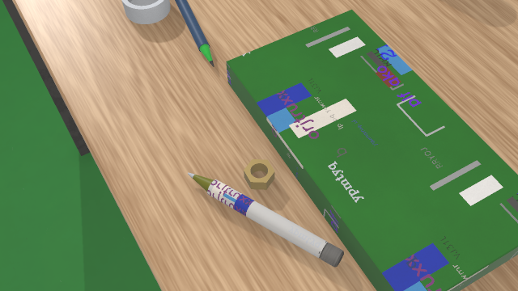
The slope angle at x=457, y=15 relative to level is 0°.
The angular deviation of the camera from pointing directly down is 35°.
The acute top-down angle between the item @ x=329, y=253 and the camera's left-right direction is 33°.
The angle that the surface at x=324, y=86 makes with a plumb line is 90°.
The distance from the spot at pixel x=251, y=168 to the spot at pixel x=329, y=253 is 3 inches.
